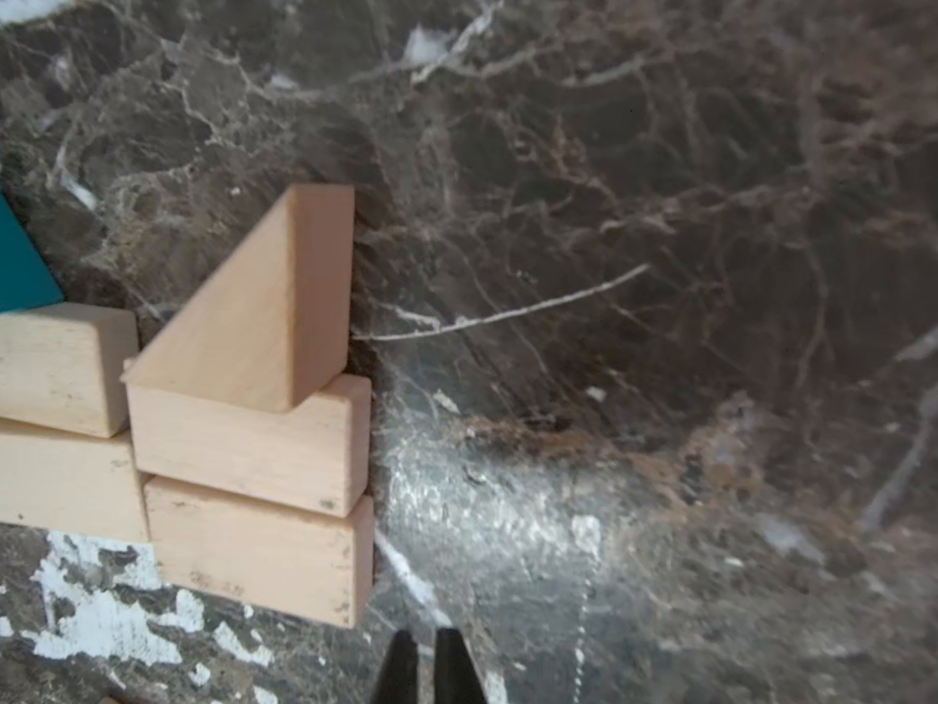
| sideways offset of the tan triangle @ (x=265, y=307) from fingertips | left: 3cm |
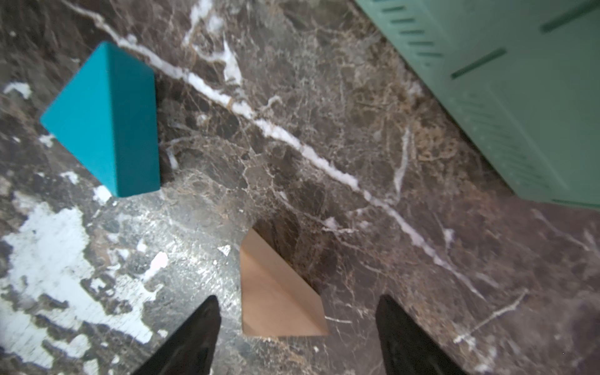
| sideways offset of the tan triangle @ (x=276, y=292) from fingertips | left: 1cm |
